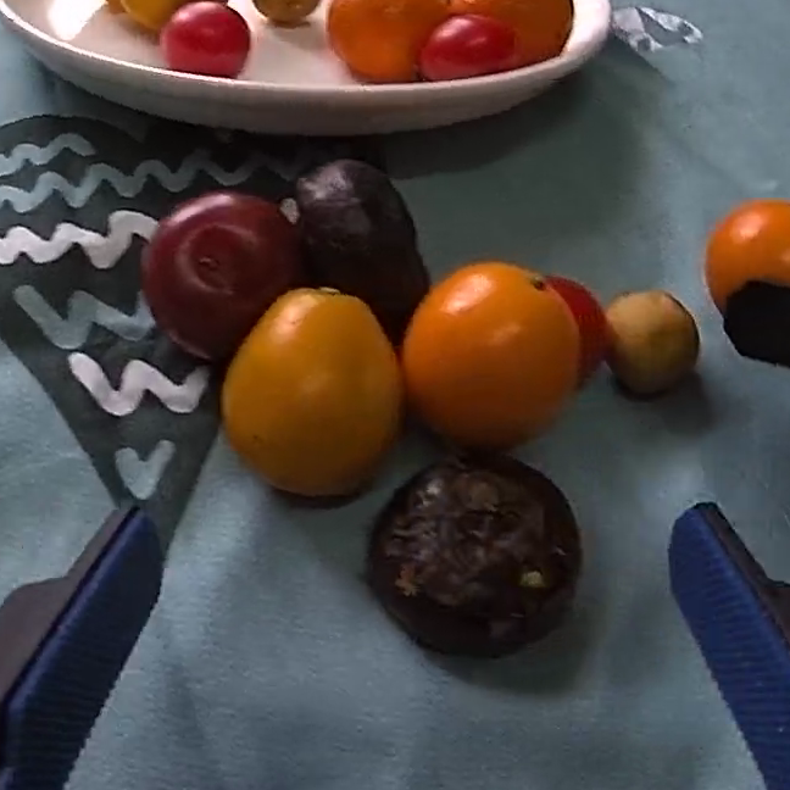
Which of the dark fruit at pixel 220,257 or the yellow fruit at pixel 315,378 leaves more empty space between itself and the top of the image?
the yellow fruit
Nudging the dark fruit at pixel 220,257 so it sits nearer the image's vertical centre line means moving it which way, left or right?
right
